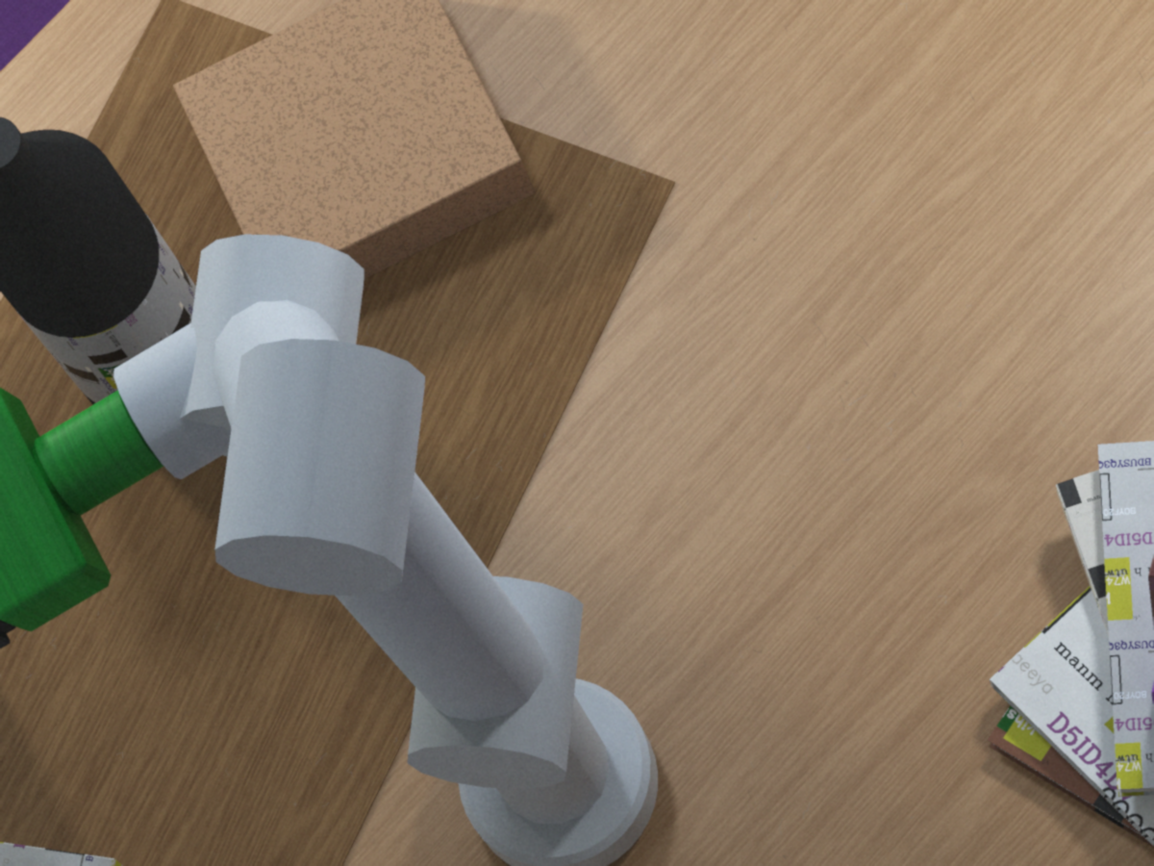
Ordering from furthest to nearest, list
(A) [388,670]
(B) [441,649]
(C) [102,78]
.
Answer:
1. (C) [102,78]
2. (A) [388,670]
3. (B) [441,649]

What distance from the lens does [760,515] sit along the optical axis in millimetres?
2133

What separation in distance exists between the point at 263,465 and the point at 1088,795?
622 millimetres

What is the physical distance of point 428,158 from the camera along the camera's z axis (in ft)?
7.188

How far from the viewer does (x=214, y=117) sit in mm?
2224

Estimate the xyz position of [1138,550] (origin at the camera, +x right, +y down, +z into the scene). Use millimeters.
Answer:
(297, 62, 2027)

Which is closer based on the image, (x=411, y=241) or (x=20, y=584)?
(x=20, y=584)

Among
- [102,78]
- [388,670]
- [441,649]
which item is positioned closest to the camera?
[441,649]

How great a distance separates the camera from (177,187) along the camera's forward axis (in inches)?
89.23

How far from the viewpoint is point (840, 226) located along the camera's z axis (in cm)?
218.6

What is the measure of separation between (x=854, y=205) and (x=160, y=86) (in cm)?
42.9

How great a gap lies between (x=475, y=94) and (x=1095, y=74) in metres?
0.356

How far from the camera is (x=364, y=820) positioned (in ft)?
6.925

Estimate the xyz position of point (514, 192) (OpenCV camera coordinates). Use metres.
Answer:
(-0.036, -0.139, 2.212)

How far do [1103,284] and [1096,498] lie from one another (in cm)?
14.9

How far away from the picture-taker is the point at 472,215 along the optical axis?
2.213 m

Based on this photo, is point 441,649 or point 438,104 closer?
point 441,649

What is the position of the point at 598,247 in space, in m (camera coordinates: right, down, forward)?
(0.012, -0.107, 2.205)

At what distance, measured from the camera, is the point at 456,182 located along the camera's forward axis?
85.92 inches

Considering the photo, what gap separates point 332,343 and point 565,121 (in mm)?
659

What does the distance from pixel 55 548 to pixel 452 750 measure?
22.0 cm

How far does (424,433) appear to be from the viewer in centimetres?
218.4
